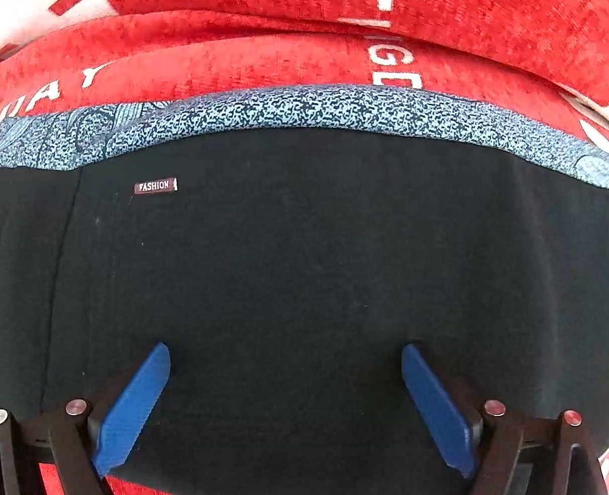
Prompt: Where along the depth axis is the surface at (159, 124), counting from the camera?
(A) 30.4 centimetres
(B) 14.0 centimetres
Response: (B)

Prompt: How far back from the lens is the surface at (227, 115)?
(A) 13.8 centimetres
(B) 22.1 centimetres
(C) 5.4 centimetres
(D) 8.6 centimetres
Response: (A)

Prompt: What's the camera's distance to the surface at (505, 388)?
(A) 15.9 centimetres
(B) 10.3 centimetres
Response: (B)

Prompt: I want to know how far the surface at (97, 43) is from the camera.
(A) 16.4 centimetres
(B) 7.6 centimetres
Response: (A)

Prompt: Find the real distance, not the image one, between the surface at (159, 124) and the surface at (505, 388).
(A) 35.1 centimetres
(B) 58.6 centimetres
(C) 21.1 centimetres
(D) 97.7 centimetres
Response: (C)

